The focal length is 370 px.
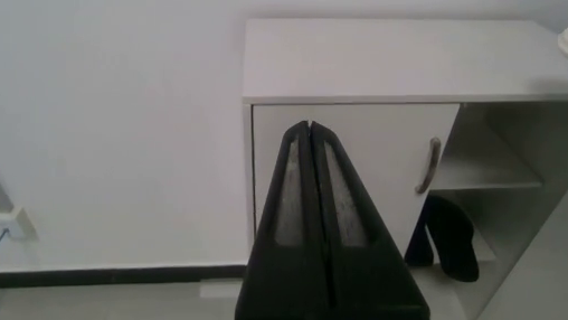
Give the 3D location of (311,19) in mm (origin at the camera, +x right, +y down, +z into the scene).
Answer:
(39, -202, 525)

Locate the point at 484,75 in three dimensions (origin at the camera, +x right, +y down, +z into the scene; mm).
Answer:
(221, -94, 406)

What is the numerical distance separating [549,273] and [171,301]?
0.79 metres

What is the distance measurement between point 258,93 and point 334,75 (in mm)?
90

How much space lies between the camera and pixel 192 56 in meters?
0.58

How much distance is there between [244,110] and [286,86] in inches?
1.96

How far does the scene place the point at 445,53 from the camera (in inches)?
17.69

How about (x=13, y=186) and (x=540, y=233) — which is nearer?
(x=540, y=233)

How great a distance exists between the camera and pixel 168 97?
622 mm

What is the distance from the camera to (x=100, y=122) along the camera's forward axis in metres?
0.64

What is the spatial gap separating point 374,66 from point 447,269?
16.70 inches

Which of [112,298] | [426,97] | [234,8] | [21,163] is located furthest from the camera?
[112,298]

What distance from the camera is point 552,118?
0.54 meters

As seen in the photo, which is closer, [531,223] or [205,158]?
[531,223]

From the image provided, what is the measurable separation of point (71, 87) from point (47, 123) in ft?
0.30

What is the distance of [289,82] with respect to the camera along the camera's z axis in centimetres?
37.3

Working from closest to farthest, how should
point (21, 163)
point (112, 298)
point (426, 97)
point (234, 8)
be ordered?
point (426, 97)
point (234, 8)
point (21, 163)
point (112, 298)

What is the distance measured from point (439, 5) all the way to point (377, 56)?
0.722 feet

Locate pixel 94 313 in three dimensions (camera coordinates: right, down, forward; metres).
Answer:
(-0.460, 0.372, 0.893)

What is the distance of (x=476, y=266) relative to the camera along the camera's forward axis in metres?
0.65

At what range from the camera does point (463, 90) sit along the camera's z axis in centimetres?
37.9

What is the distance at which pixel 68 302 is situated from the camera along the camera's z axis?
910mm

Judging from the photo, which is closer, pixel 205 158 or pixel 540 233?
pixel 540 233
